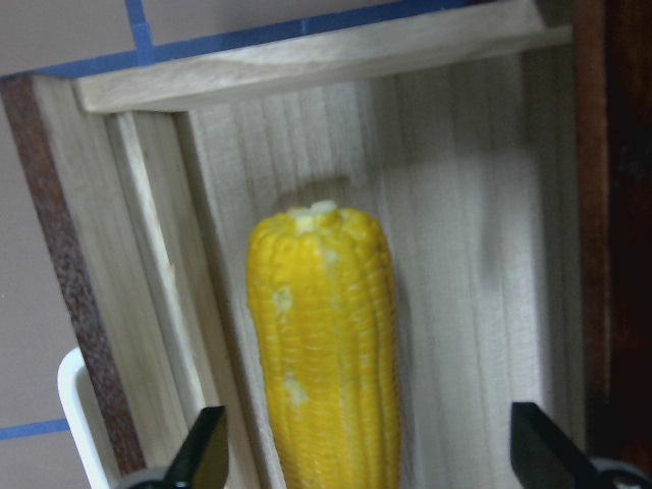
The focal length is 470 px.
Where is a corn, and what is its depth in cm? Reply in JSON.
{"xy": [320, 280], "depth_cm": 14.2}
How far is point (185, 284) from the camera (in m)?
0.176
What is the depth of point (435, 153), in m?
0.189
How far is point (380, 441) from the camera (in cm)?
16.1
